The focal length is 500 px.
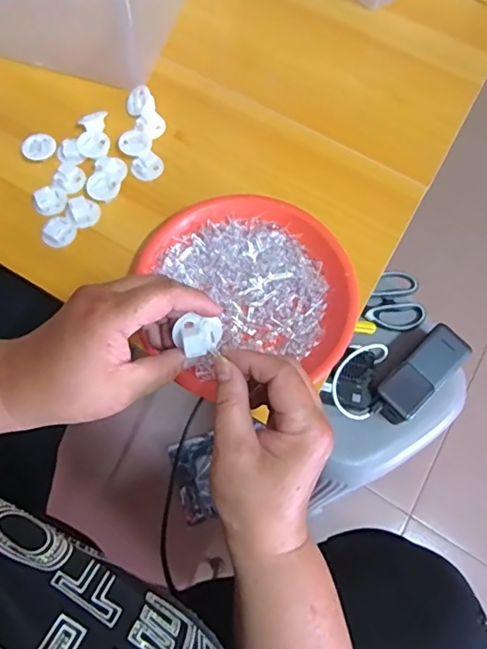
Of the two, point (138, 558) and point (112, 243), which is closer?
point (112, 243)

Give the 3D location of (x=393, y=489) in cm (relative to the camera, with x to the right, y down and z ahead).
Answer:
(27.3, 29.7, 93.5)

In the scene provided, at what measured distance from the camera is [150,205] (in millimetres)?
505

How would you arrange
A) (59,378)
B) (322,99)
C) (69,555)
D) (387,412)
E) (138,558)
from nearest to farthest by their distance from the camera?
(69,555) → (59,378) → (322,99) → (387,412) → (138,558)

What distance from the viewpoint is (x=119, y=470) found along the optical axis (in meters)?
0.906

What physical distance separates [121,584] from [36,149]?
41.8 cm

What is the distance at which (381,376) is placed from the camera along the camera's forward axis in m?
0.622

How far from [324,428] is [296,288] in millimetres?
190

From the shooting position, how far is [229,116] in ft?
1.767

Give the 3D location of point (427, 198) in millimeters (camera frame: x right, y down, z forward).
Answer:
(415, -287, 1105)

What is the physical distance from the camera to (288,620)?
0.294 m

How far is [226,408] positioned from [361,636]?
0.255 metres

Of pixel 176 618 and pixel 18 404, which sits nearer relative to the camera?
pixel 176 618

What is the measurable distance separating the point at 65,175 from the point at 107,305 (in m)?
0.267

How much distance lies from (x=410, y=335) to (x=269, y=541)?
0.440 metres

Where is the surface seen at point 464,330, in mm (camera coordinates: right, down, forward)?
(450, 9, 1018)

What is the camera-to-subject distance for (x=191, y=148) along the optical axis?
0.528 metres

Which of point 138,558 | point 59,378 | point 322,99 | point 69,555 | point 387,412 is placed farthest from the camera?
point 138,558

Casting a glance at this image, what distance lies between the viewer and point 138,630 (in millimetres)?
236

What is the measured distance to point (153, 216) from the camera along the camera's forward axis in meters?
0.507

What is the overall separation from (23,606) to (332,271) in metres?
0.342

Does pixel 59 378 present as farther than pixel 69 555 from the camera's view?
Yes

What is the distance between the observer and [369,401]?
2.026ft
